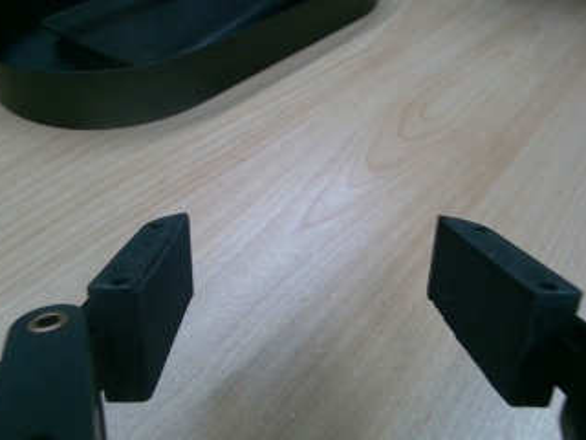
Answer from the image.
A string stretched from the spot at pixel 204,356 to the spot at pixel 390,261 would measure 76 mm.
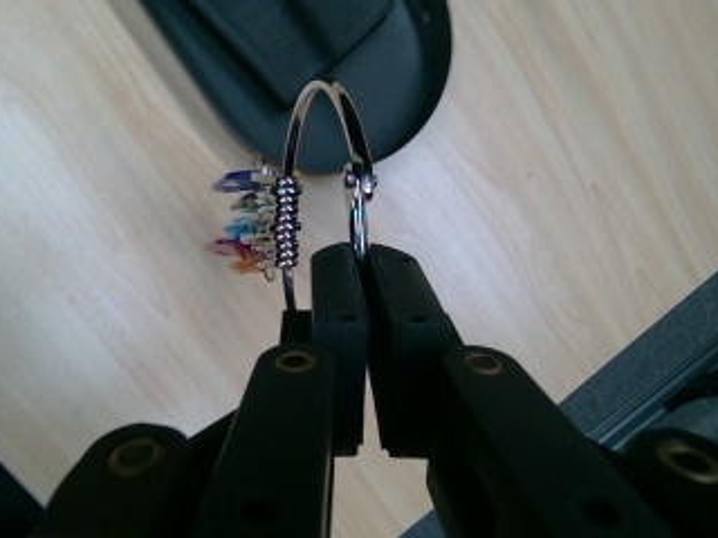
A string stretched from the spot at pixel 615,113 to the spot at pixel 243,370 would measure 321 mm.
